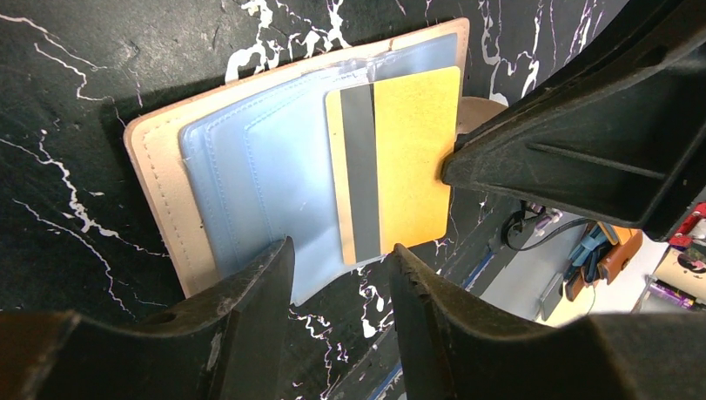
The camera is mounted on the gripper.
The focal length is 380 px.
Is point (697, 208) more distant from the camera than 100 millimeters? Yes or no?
yes
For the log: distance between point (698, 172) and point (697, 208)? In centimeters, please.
About 1.6 centimeters.
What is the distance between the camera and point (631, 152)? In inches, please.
Maybe 5.8 inches.
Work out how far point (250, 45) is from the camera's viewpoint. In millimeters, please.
Around 111 millimeters.
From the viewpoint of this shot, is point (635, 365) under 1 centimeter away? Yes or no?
no
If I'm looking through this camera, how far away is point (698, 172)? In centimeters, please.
Depth: 13.3 centimeters.
